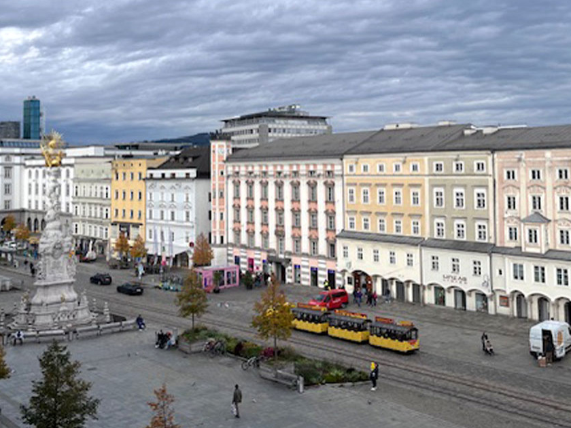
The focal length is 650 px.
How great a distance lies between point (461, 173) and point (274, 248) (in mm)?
24779

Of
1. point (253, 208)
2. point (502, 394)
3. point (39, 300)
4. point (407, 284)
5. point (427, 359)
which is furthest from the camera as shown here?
point (253, 208)

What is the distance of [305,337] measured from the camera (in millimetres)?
46289

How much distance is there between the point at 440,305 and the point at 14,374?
36.1 m

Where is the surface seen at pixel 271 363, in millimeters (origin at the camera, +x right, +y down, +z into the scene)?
(-804, 8532, 37101)

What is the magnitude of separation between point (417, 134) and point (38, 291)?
1514 inches

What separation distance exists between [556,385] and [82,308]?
3308 centimetres

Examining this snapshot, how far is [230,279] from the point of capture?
70.5m

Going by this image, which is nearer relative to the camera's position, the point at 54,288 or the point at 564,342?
the point at 564,342

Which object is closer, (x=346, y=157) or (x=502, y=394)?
(x=502, y=394)

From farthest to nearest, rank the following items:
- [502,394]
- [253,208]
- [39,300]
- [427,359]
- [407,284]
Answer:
[253,208], [407,284], [39,300], [427,359], [502,394]

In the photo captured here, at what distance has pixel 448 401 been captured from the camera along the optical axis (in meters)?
31.7

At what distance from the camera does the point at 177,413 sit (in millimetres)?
29441

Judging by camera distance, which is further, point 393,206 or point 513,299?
point 393,206

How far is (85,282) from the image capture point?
72.9m

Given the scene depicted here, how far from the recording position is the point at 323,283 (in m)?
68.4

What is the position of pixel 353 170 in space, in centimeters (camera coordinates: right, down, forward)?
(674, -439, 6562)

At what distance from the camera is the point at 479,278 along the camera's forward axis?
54.2m

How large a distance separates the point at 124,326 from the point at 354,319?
1715 centimetres

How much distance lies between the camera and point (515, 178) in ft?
174

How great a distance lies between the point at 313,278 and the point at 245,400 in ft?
126

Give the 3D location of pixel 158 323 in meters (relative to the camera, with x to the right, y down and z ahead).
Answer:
(-10.11, 8.70, 51.49)

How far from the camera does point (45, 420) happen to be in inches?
881
